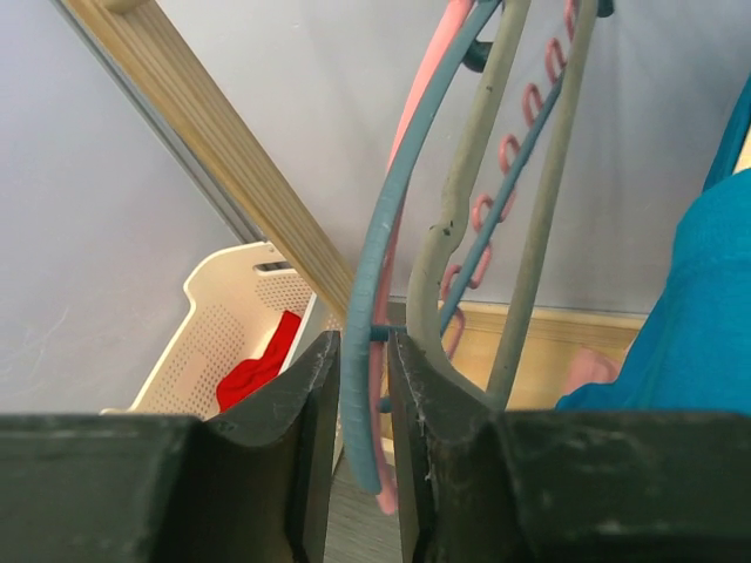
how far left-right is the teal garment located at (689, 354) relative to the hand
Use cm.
Maybe 7.7cm to the right.
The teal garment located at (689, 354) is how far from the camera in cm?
It's roughly 10.6cm from the lens.
